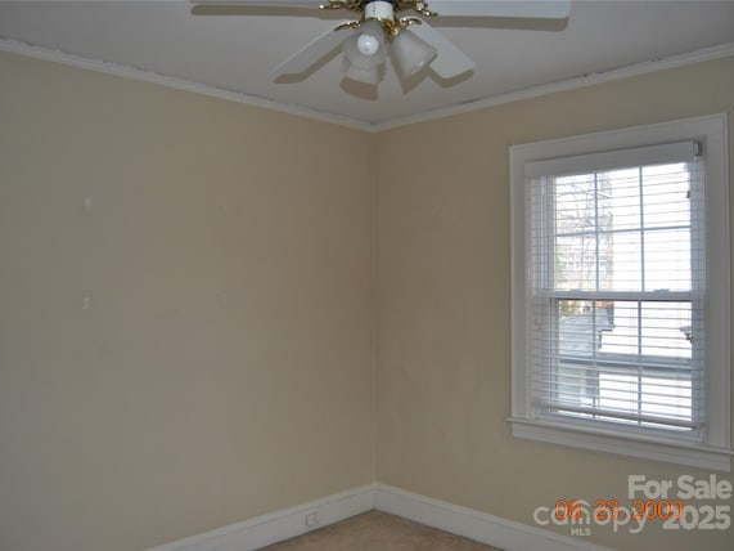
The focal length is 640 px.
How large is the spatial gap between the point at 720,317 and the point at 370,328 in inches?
84.1

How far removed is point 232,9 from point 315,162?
1574mm

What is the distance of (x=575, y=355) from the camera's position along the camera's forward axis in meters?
3.44

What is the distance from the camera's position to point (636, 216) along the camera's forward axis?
10.6ft

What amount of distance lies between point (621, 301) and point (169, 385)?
92.5 inches

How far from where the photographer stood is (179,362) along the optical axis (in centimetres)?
336

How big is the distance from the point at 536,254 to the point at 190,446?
215 centimetres

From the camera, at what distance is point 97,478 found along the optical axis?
9.96ft

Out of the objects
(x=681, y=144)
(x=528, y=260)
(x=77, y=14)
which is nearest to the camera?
(x=77, y=14)

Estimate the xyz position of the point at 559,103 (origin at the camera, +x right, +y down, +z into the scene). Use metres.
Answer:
(1.04, -0.93, 3.52)

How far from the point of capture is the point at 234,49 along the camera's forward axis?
2978mm

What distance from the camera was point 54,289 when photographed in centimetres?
291

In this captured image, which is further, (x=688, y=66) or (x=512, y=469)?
(x=512, y=469)

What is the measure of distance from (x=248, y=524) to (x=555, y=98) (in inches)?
115

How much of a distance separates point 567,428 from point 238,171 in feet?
7.45

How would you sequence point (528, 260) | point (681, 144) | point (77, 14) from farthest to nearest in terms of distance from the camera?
point (528, 260) > point (681, 144) > point (77, 14)

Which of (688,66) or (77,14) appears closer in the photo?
(77,14)

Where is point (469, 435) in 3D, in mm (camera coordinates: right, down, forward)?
(615, 958, 3868)

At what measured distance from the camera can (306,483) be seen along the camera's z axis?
3.96 metres

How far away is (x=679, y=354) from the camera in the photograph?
3076 mm

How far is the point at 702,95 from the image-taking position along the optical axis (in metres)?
3.05

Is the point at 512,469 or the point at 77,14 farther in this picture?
the point at 512,469

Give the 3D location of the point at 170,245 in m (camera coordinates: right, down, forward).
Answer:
(-1.02, -0.16, 3.32)
